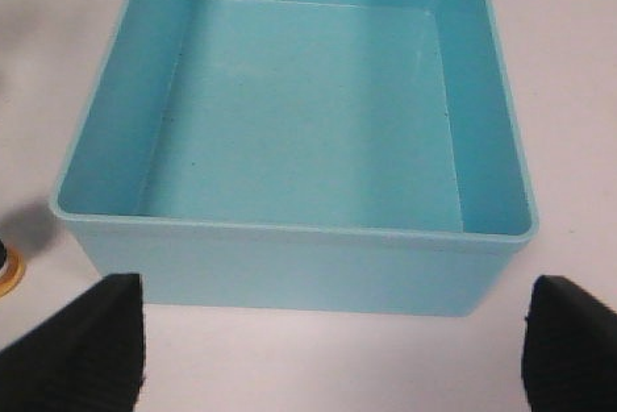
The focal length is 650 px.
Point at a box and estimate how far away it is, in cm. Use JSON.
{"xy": [296, 141], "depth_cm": 47.7}
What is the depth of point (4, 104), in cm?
48.2
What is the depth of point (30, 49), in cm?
51.9
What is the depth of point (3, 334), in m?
0.372
